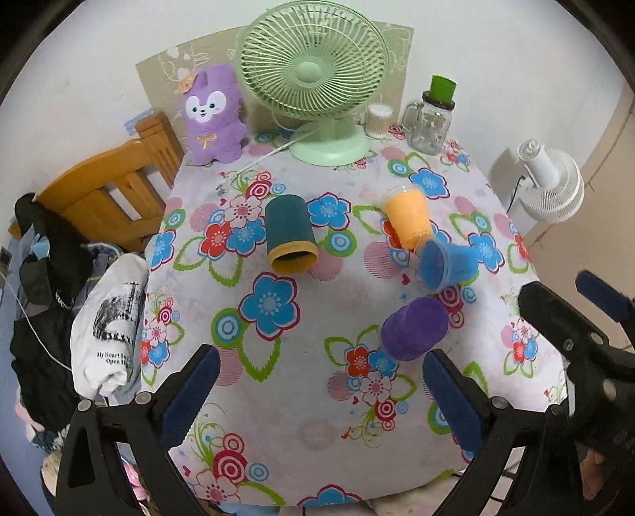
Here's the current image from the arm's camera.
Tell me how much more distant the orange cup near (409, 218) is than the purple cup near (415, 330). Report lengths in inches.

About 3.5 in.

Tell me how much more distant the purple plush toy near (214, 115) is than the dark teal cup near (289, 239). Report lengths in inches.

About 2.5 in.

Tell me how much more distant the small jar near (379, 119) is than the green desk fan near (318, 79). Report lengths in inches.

About 7.8 in.

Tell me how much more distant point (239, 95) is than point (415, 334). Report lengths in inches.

About 5.6 in.

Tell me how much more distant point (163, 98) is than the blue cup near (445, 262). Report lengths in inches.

About 3.3 in.

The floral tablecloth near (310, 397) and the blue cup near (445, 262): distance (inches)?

About 9.2 in.

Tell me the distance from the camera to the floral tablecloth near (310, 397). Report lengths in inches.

About 10.8 in.

